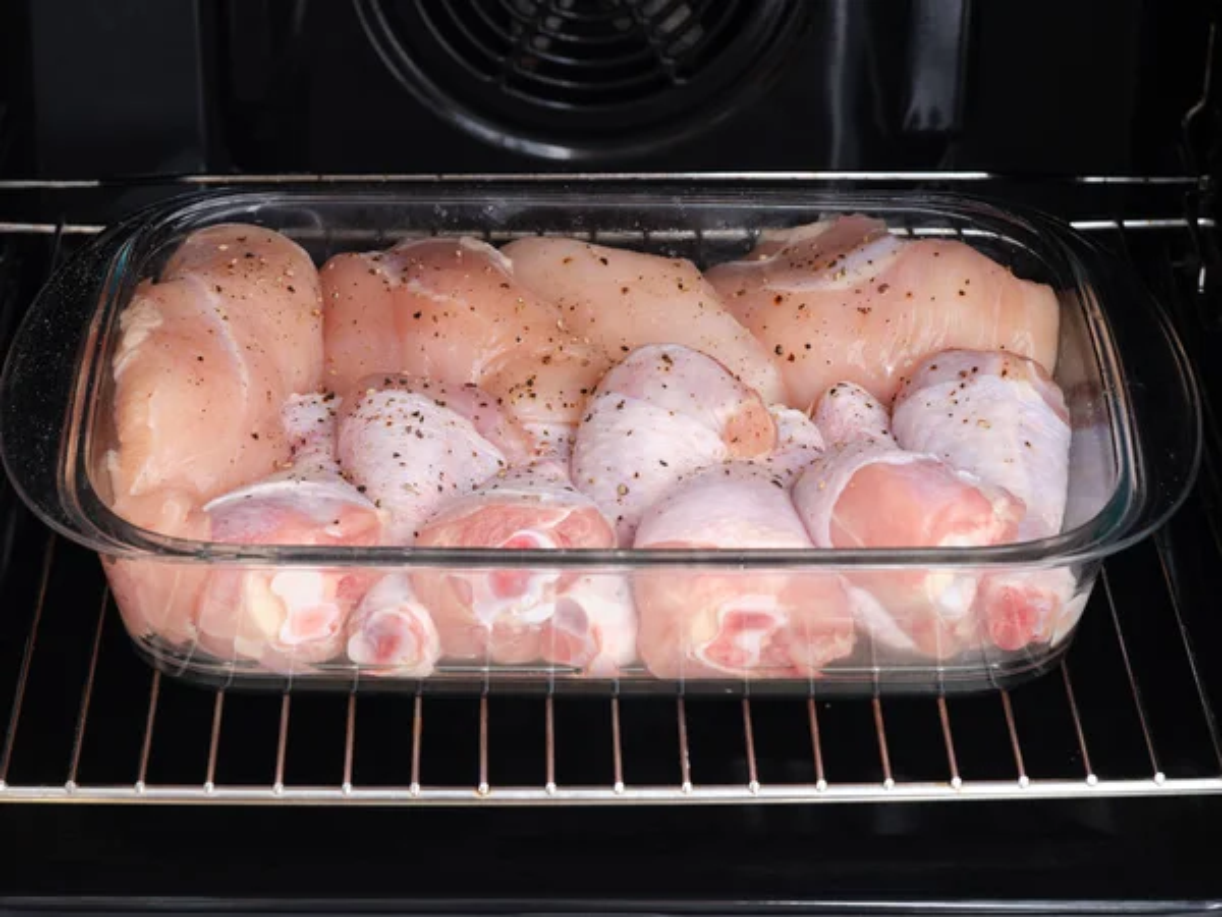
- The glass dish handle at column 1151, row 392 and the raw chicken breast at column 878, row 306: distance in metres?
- 0.112m.
